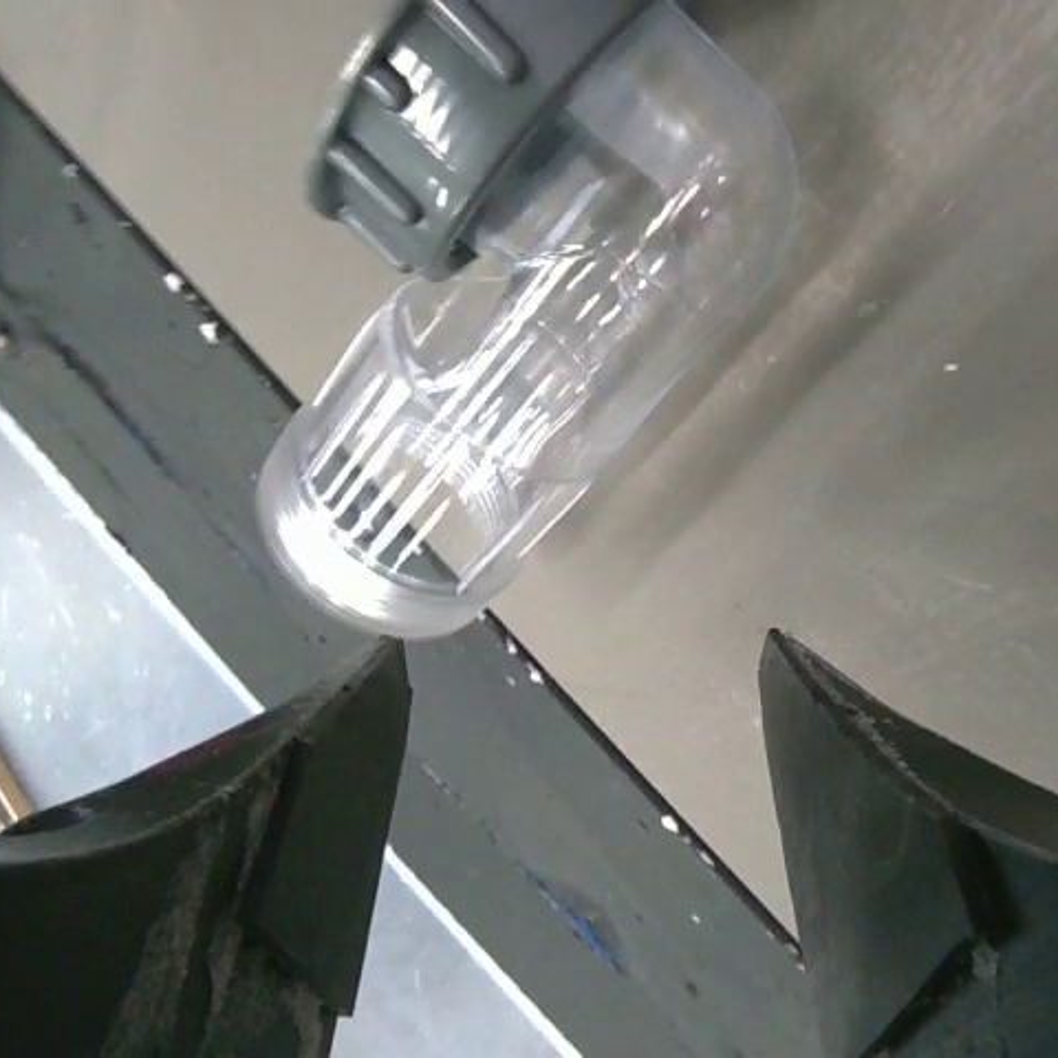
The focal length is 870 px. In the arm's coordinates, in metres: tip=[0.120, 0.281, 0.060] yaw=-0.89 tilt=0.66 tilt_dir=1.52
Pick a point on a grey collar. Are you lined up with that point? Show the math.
Grey collar: at (481, 128)
Spot straight below the gripper: (704, 542)
Offset right in the image ≈ -0.007 m
Offset up in the image ≈ 0.082 m
Image right, in the arm's axes = (cos(yaw), sin(yaw)) = (cos(-0.89), sin(-0.89)) = (0.629, -0.777)
Image up, in the arm's axes = (-sin(yaw), cos(yaw)) = (0.777, 0.629)
Move = offset right · image right + offset up · image up = -0.007 · (0.629, -0.777) + 0.082 · (0.777, 0.629) = (0.059, 0.057) m
Target = tip + move = (0.120, 0.281) + (0.059, 0.057) = (0.179, 0.338) m
Length of the move = √(0.059² + 0.057²) = 0.082 m
Lined up (within 0.02 m)? 0.082 ≥ 0.02, so no
